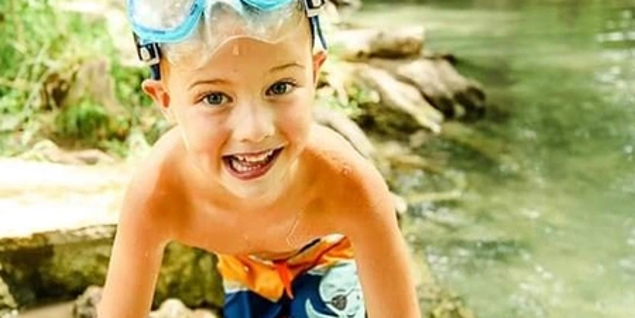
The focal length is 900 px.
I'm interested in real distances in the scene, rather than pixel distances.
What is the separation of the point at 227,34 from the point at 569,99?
8.00m

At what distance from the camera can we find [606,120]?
805 centimetres

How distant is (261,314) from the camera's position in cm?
221

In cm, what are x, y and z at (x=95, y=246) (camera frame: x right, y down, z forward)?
(-90, 35, 359)

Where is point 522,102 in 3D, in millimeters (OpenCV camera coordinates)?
(1945, -531, 9013)

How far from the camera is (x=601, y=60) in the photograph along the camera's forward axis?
11.2 meters

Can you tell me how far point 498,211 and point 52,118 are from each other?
9.22 ft

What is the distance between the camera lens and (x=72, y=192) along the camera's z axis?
3.99 metres

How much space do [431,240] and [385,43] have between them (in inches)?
173

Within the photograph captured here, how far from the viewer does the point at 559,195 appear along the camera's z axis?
604cm

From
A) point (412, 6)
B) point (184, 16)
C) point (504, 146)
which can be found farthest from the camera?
point (412, 6)

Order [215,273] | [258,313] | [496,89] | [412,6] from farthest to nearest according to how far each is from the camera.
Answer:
1. [412,6]
2. [496,89]
3. [215,273]
4. [258,313]

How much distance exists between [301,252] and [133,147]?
3068 mm

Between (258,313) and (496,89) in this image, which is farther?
(496,89)

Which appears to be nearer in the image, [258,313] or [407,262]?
[407,262]

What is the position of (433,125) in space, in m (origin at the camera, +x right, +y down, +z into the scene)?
(0.99, -0.29, 8.05)

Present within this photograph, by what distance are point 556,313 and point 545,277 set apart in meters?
0.41

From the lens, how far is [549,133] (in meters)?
7.74

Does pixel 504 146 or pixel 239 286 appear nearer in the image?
pixel 239 286

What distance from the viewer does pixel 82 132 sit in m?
5.25

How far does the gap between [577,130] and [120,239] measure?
261 inches

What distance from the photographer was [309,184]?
171 cm

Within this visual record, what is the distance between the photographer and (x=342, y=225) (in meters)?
1.73
